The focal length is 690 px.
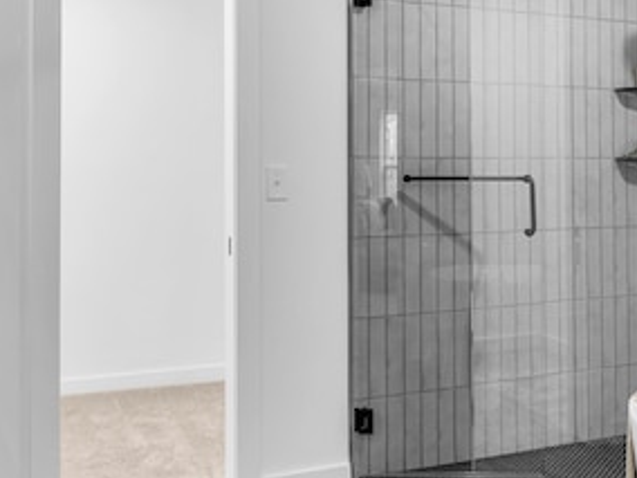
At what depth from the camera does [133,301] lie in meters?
3.86

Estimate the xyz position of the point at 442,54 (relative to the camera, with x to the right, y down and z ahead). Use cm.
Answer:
(43, -65, 238)

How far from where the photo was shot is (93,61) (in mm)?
3624

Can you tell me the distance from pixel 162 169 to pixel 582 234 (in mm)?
2552

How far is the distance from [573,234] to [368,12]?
1.20 metres

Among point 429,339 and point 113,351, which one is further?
point 113,351

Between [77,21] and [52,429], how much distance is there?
226 centimetres

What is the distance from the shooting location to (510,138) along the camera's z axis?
2.06 meters

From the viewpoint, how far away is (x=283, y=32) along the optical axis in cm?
251

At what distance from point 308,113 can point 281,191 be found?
1.05ft

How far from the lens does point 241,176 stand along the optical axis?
8.15 feet

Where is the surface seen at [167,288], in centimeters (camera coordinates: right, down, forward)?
(-88, 27, 394)

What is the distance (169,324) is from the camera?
156 inches

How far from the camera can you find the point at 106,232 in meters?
3.78

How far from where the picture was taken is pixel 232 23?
2444 millimetres

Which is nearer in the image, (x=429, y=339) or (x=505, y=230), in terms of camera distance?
(x=505, y=230)

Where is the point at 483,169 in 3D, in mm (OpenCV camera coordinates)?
(515, -228, 2207)

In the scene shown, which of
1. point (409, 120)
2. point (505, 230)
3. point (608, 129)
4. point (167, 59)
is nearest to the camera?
point (608, 129)

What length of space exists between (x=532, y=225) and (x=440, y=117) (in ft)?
1.91

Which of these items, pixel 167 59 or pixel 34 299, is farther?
pixel 167 59

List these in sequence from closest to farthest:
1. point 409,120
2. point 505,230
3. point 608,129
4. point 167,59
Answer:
point 608,129
point 505,230
point 409,120
point 167,59

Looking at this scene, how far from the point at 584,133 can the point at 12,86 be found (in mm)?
1754

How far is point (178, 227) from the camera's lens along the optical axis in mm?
3941
